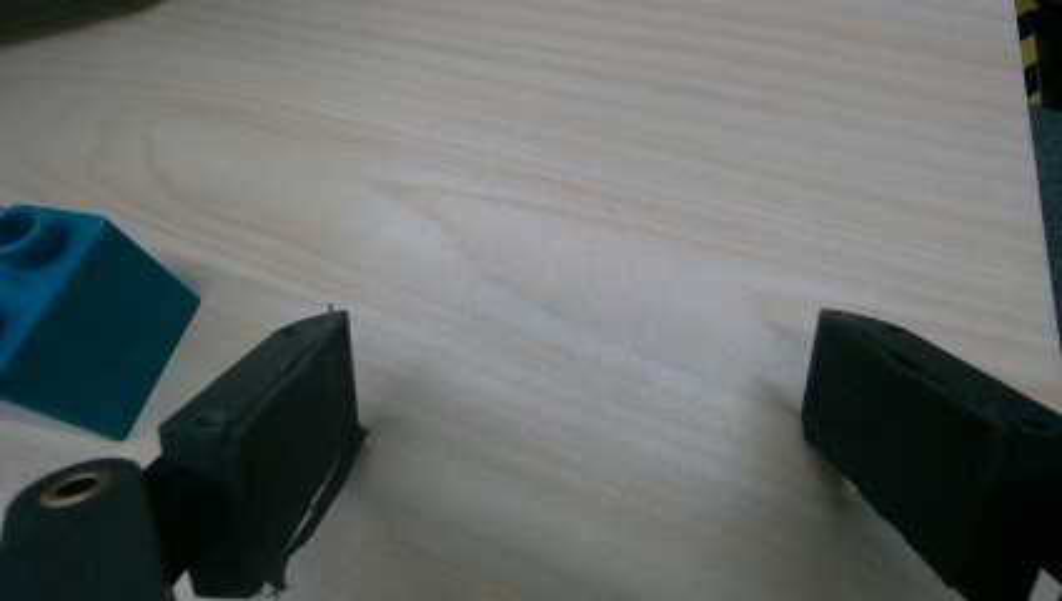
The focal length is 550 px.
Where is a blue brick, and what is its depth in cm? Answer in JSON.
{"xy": [76, 321], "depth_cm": 8.8}
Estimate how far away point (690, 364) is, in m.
0.11
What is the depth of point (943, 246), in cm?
11.8
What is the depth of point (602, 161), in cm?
13.3
